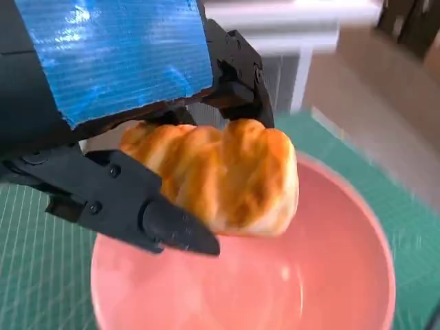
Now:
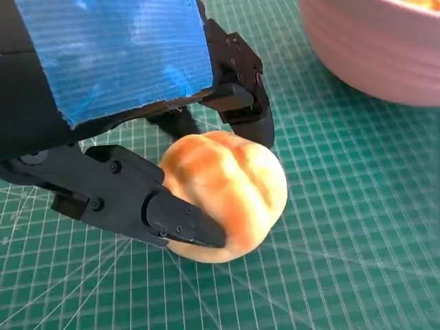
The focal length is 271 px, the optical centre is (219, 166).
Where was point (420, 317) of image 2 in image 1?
out of view
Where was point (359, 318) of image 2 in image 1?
out of view
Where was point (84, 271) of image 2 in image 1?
out of view
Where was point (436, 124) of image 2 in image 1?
out of view
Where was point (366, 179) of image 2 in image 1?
out of view
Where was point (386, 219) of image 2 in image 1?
out of view
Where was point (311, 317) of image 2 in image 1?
out of view
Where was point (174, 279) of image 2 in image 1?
out of view
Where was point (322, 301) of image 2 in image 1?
out of view
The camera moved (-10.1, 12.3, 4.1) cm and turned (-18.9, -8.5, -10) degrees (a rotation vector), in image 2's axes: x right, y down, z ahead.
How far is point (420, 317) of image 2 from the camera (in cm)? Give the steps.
In image 1: out of view, so can't triangulate
Estimated depth ≈ 14.1 cm
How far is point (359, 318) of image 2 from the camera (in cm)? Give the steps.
In image 1: out of view, so can't triangulate
Estimated depth ≈ 14.2 cm
